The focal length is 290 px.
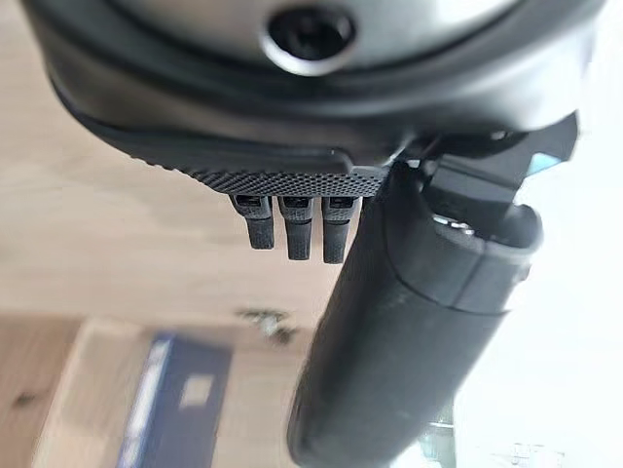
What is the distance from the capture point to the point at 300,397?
0.095m

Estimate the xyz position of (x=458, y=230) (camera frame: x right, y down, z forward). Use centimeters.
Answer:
(2.4, -0.3, 5.3)

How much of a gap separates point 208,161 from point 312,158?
23mm

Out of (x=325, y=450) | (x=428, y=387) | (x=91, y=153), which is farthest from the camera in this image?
(x=91, y=153)

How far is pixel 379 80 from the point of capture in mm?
45

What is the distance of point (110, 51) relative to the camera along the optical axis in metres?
0.043

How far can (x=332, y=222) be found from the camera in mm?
155

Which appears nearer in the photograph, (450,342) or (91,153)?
(450,342)

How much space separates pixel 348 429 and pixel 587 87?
0.202 m

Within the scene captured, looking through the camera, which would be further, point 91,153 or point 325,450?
point 91,153

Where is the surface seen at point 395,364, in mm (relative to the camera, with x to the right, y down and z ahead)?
(16, 26, 65)

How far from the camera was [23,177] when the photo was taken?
0.176 metres

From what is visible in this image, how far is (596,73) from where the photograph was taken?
149 millimetres

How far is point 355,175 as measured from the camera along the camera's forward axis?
0.280ft

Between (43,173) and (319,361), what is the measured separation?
7.87 inches

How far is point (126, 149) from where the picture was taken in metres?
0.061

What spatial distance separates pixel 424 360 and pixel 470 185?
3.7cm

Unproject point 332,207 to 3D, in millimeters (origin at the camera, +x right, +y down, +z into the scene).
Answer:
(4, -18, 140)

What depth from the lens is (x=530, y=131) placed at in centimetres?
5.1

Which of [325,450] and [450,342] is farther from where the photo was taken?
[325,450]

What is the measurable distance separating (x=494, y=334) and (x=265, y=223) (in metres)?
0.118

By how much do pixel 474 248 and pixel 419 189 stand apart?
1.4 centimetres

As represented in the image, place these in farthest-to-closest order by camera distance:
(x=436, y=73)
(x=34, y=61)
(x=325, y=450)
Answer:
(x=34, y=61)
(x=325, y=450)
(x=436, y=73)
